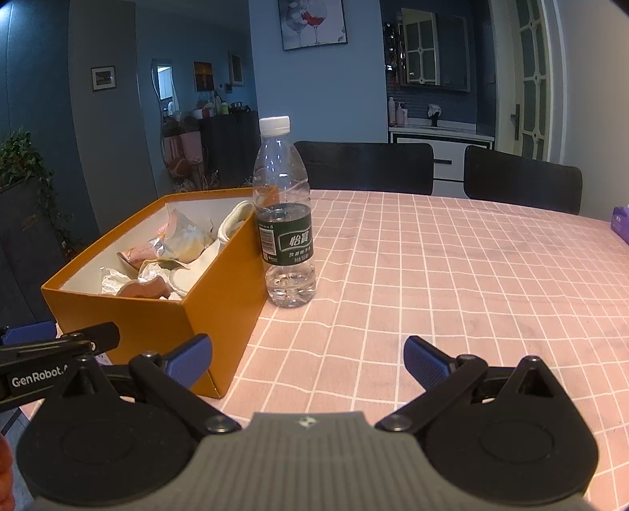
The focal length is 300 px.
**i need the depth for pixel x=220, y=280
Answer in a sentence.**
The z-distance from the camera to pixel x=220, y=280 is 256 millimetres.

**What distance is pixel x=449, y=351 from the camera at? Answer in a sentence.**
Pixel x=449, y=351 appears at a camera distance of 286 millimetres.

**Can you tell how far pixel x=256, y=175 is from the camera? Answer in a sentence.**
In this image, the depth of pixel x=256, y=175 is roughly 313 millimetres.

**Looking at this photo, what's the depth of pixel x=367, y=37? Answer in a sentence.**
Pixel x=367, y=37 appears at a camera distance of 1483 millimetres.

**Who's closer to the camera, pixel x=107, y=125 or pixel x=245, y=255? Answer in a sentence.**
The nearer to the camera, of pixel x=107, y=125 and pixel x=245, y=255, is pixel x=245, y=255.

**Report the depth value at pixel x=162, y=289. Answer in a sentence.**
The estimated depth of pixel x=162, y=289 from the camera is 312 millimetres.

